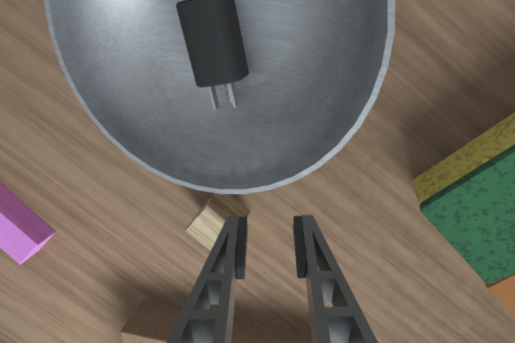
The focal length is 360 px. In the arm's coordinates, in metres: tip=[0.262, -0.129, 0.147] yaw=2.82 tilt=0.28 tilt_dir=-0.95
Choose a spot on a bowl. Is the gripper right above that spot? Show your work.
Bowl: at (289, 42)
Where the gripper would land: (315, 112)
Offset right in the picture ≈ -0.019 m
Offset up in the picture ≈ 0.038 m
Picture right, in the arm's axes = (cos(yaw), sin(yaw)) = (cos(2.82), sin(2.82)) = (-0.949, 0.316)
Picture up, in the arm's axes = (-sin(yaw), cos(yaw)) = (-0.316, -0.949)
Move = offset right * picture right + offset up * picture up = -0.019 * (-0.949, 0.316) + 0.038 * (-0.316, -0.949) = (0.006, -0.042) m
Target = tip + move = (0.262, -0.129) + (0.006, -0.042) = (0.268, -0.171) m
Distance to move = sqrt(0.006^2 + (-0.042)^2) = 0.042 m
Lined up (within 0.02 m)? 0.042 >= 0.02, so no
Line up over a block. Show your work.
Block: at (17, 225)
Where the gripper would land: (315, 112)
Offset right in the picture ≈ -0.249 m
Offset up in the picture ≈ -0.111 m
Picture right, in the arm's axes = (cos(yaw), sin(yaw)) = (cos(2.82), sin(2.82)) = (-0.949, 0.316)
Picture up, in the arm's axes = (-sin(yaw), cos(yaw)) = (-0.316, -0.949)
Move = offset right * picture right + offset up * picture up = -0.249 * (-0.949, 0.316) + (-0.111) * (-0.316, -0.949) = (0.271, 0.027) m
Target = tip + move = (0.262, -0.129) + (0.271, 0.027) = (0.533, -0.102) m
Distance to move = sqrt(0.271^2 + 0.027^2) = 0.272 m
Lined up to begin with (within 0.02 m)? 0.272 >= 0.02, so no
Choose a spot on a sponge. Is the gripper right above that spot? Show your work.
Sponge: at (502, 191)
Where the gripper would land: (315, 112)
Offset right in the picture ≈ 0.102 m
Offset up in the picture ≈ -0.032 m
Picture right, in the arm's axes = (cos(yaw), sin(yaw)) = (cos(2.82), sin(2.82)) = (-0.949, 0.316)
Picture up, in the arm's axes = (-sin(yaw), cos(yaw)) = (-0.316, -0.949)
Move = offset right * picture right + offset up * picture up = 0.102 * (-0.949, 0.316) + (-0.032) * (-0.316, -0.949) = (-0.087, 0.063) m
Target = tip + move = (0.262, -0.129) + (-0.087, 0.063) = (0.175, -0.066) m
Distance to move = sqrt((-0.087)^2 + 0.063^2) = 0.107 m
Lined up (within 0.02 m)? 0.107 >= 0.02, so no
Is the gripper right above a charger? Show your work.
Charger: at (214, 43)
Where the gripper would land: (315, 112)
Offset right in the picture ≈ -0.054 m
Offset up in the picture ≈ 0.040 m
Picture right, in the arm's axes = (cos(yaw), sin(yaw)) = (cos(2.82), sin(2.82)) = (-0.949, 0.316)
Picture up, in the arm's axes = (-sin(yaw), cos(yaw)) = (-0.316, -0.949)
Move = offset right * picture right + offset up * picture up = -0.054 * (-0.949, 0.316) + 0.040 * (-0.316, -0.949) = (0.039, -0.055) m
Target = tip + move = (0.262, -0.129) + (0.039, -0.055) = (0.301, -0.184) m
Distance to move = sqrt(0.039^2 + (-0.055)^2) = 0.067 m
Lined up (within 0.02 m)? 0.067 >= 0.02, so no
